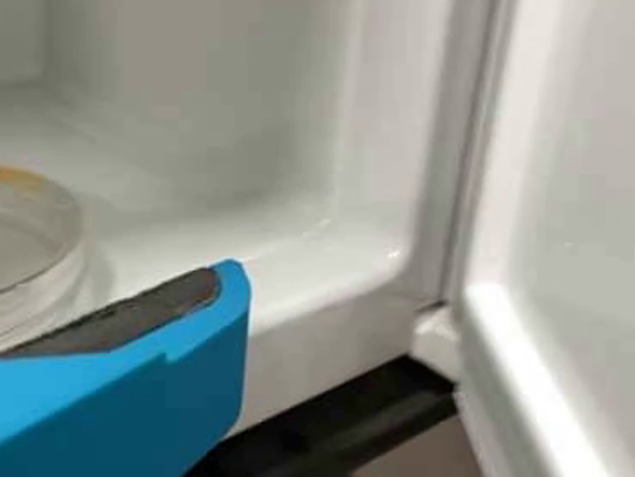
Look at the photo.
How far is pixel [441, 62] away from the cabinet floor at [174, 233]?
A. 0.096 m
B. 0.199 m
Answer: A
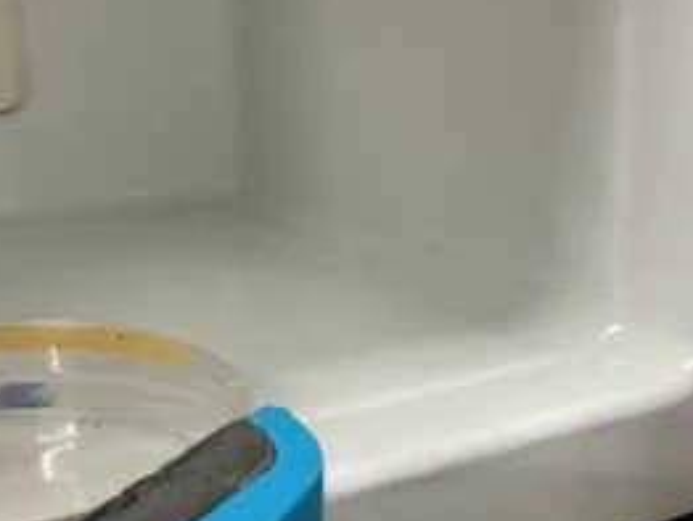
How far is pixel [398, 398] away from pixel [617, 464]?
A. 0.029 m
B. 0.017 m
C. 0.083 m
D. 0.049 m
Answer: D
